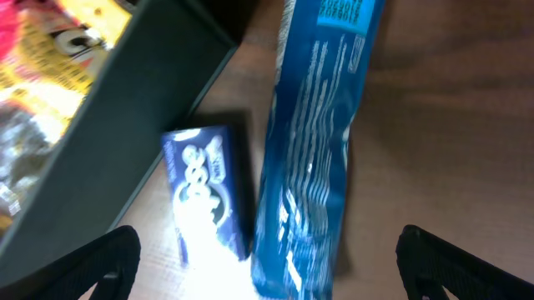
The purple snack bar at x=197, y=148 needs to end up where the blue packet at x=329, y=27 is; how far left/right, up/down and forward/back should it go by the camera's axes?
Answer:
Right 0.061 meters, up 0.047 meters, back 0.037 meters
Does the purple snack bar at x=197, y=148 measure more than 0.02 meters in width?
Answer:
Yes
